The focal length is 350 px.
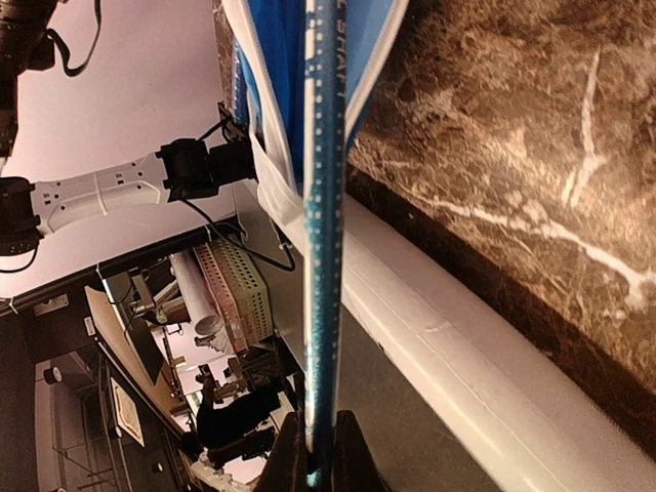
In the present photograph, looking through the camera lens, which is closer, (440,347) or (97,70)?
(440,347)

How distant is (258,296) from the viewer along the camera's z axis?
0.758m

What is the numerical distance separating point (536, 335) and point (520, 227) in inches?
2.56

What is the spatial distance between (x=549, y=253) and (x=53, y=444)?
4.549 m

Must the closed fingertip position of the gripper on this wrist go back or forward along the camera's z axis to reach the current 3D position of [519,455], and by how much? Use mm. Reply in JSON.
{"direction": "forward", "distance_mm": 31}

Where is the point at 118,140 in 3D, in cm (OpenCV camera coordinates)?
(-39.5, -20.9, 59.5)

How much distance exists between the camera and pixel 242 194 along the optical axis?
0.695 metres

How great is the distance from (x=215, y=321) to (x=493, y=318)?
2.145 feet

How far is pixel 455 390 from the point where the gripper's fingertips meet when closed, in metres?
0.097

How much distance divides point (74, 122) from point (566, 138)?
2.372ft

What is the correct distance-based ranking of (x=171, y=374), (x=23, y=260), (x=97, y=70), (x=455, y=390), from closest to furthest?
(x=455, y=390)
(x=97, y=70)
(x=23, y=260)
(x=171, y=374)

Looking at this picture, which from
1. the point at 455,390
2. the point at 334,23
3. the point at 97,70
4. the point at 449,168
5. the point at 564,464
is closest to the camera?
the point at 334,23

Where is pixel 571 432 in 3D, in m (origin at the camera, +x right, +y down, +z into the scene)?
(0.116, 0.085, 0.117)

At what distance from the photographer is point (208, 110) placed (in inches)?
25.97

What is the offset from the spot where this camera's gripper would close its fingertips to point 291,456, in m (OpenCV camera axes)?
(-0.006, -0.005, -0.025)

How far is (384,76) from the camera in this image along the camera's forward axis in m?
0.216

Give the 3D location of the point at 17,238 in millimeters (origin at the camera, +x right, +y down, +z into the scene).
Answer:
(-377, -11, 329)

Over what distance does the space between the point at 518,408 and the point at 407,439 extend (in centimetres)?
28.5

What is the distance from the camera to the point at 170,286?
1287mm

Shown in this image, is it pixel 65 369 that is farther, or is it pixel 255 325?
pixel 65 369

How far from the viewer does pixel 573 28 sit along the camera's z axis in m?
0.097

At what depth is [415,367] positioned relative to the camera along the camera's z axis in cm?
18.1

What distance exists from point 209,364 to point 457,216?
378.7cm

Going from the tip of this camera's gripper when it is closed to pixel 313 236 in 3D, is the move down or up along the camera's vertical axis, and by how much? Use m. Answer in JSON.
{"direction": "up", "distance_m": 0.054}

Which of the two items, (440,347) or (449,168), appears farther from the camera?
(449,168)

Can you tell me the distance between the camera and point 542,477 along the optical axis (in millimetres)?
112

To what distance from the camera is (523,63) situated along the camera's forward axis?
127 mm
